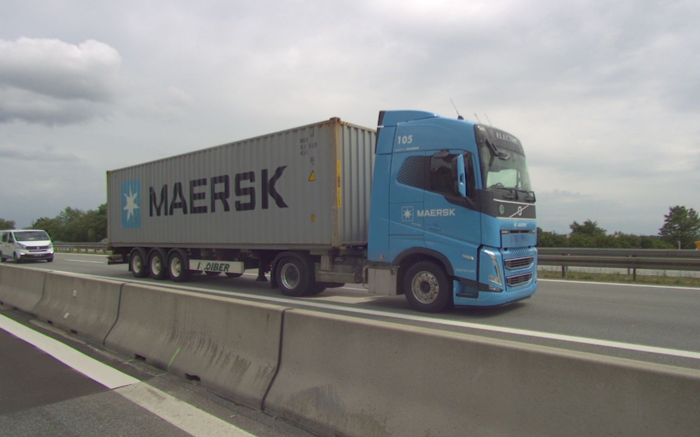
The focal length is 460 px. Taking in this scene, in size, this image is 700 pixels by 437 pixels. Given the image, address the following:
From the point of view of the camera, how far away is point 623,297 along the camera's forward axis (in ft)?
33.8

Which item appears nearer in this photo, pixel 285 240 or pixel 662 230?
pixel 285 240

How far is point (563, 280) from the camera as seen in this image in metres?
14.2

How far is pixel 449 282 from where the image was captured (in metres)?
10.3

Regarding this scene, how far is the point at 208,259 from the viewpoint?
14431 millimetres

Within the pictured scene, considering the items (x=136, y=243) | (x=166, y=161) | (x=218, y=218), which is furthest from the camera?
(x=136, y=243)

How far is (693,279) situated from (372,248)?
11.1m

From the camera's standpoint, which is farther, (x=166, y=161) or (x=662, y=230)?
(x=662, y=230)

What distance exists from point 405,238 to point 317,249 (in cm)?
233

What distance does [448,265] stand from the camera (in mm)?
10188

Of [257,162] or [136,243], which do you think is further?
[136,243]

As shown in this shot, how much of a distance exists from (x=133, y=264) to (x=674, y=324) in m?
15.8

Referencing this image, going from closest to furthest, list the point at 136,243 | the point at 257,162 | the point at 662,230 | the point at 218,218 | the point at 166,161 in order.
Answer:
the point at 257,162
the point at 218,218
the point at 166,161
the point at 136,243
the point at 662,230

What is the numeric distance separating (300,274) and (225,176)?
3.88 m

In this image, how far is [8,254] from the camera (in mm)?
27591

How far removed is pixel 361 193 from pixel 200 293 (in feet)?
16.6

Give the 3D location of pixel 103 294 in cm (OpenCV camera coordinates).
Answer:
(-357, 108, 667)

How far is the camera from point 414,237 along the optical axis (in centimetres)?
924

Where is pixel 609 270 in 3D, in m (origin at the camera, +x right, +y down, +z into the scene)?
(8.50, 1.66, 15.24)

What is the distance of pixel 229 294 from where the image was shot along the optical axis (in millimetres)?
11486

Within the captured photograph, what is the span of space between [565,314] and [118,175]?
52.3 ft

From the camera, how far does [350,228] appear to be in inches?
389

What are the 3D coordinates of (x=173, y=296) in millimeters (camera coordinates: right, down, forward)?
(-4334, 1873, 11349)
